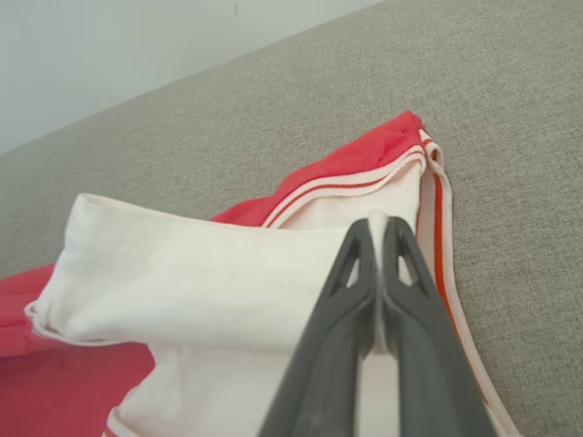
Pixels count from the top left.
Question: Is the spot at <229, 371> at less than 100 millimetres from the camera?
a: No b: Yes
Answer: a

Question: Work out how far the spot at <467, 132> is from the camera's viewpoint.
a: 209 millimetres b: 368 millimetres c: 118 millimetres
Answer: a

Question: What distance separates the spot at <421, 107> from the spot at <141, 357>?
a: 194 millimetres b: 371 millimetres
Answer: a

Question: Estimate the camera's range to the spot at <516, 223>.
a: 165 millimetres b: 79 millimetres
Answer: a

